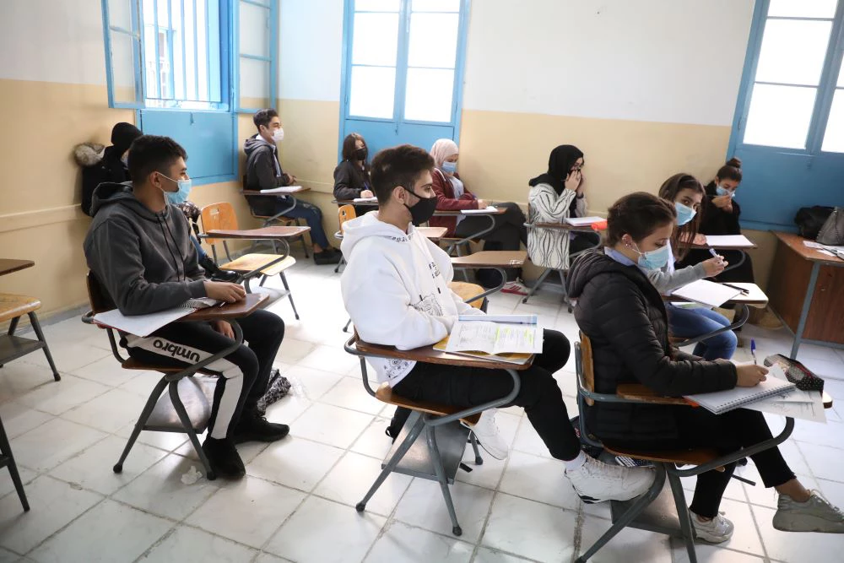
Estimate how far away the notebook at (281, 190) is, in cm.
489.1
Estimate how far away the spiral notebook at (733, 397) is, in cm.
156.9
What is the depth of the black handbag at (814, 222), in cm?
418.8
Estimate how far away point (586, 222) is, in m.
4.121
